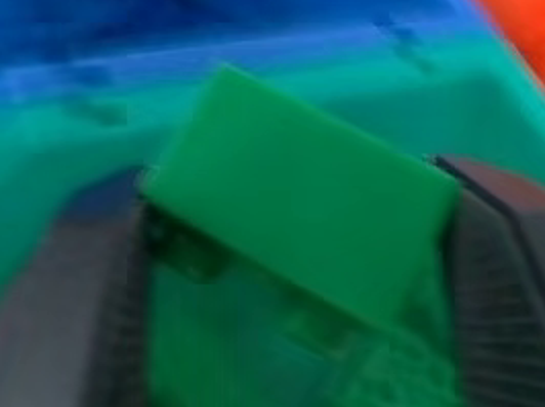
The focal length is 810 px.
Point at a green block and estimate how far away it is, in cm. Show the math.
Location: (296, 191)
Edge pixels: (185, 128), (425, 261)
Apparent size = sqrt((425 - 185)^2 + (261 - 128)^2) = 274 px
Actual size ≈ 2.9 cm
Depth = focal length * actual size / apparent size = 810 * 2.9 / 274 = 8.6 cm
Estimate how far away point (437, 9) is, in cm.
22.5
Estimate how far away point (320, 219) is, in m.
0.087
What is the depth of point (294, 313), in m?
0.091
